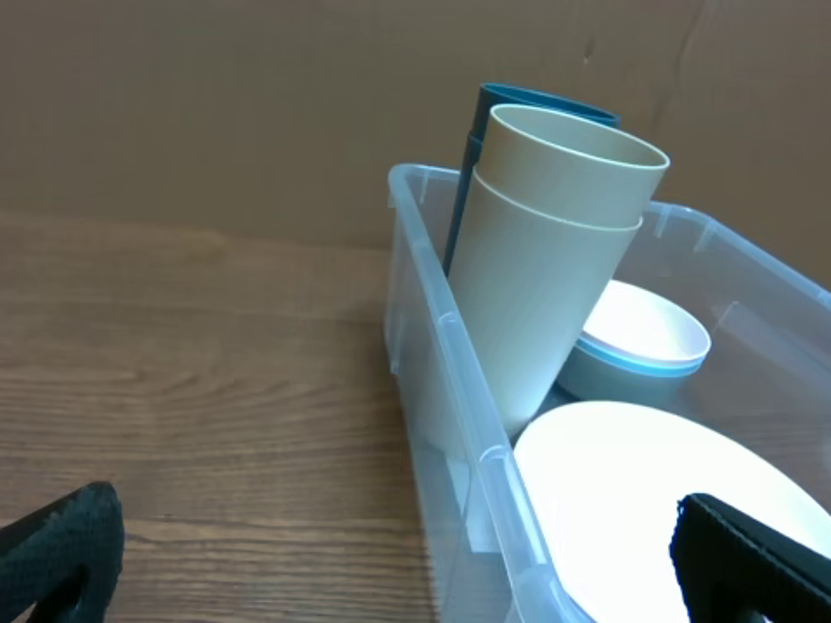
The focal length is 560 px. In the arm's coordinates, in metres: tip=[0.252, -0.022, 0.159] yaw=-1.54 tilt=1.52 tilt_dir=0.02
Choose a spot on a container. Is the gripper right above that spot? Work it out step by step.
Container: pixel (812, 386)
Where the gripper would land: below the image
Gap right in the image ≈ 0.285 m
Gap up in the image ≈ 0.224 m
Image right, in the arm's axes = (cos(yaw), sin(yaw)) = (cos(-1.54), sin(-1.54)) = (0.031, -1.000)
Image up, in the arm's axes = (-sin(yaw), cos(yaw)) = (1.000, 0.031)
Move = gap right * image right + gap up * image up = 0.285 * (0.031, -1.000) + 0.224 * (1.000, 0.031) = (0.233, -0.278) m
New position = tip + move = (0.252, -0.022) + (0.233, -0.278) = (0.485, -0.300) m
Length of the move = sqrt(0.233^2 + (-0.278)^2) = 0.363 m
Lined up (within 0.02 m)? 0.363 >= 0.02, so no
